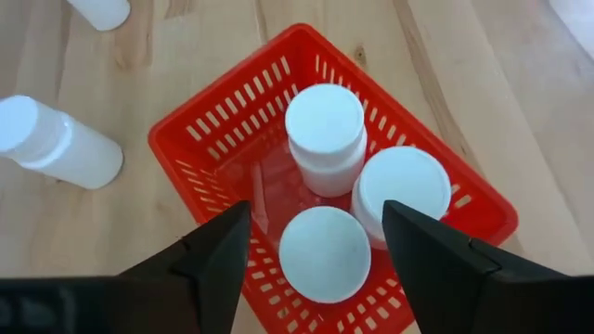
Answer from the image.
Assuming grippers parked at each side edge of the image and the closer one picks things up, will the right gripper pick up the bottle located at (x=52, y=145)?
Answer:
No.
Turning the camera which way, left or right, would fail to move the bottle located at (x=52, y=145) toward the centre of the frame?
Answer:
Right.
